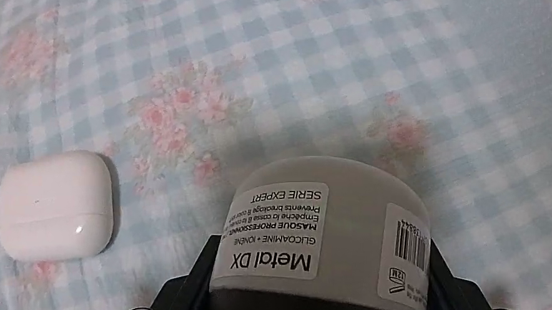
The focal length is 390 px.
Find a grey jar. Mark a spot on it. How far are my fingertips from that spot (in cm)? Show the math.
Where the fingertips would meet: pixel (321, 251), depth ≈ 13.1 cm
Grey jar: pixel (323, 247), depth ≈ 7.8 cm
Ahead = object depth − fingertip depth = 7.8 − 13.1 = -5.3 cm
Right of the fingertips ≈ 0.0 cm
Down from the fingertips ≈ -1.5 cm
Total distance = √(ahead² + right² + down²) = √((-5.3)² + 0.0² + (-1.5)²) = 5.5 cm
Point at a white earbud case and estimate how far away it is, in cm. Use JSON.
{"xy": [55, 213], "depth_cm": 12.7}
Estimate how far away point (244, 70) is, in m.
0.163
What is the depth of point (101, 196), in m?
0.136
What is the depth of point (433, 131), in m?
0.153
